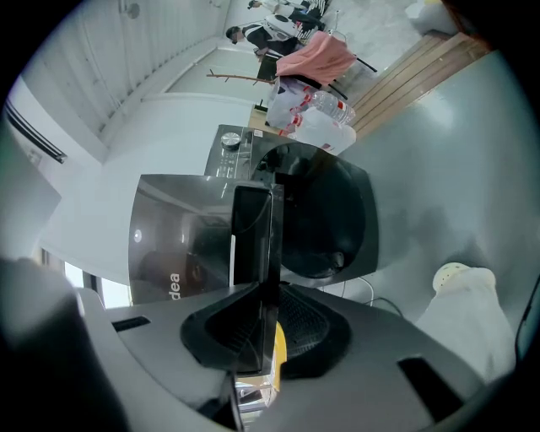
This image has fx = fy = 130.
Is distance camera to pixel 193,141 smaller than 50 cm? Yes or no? No
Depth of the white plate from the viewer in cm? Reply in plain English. I can't see the white plate here.
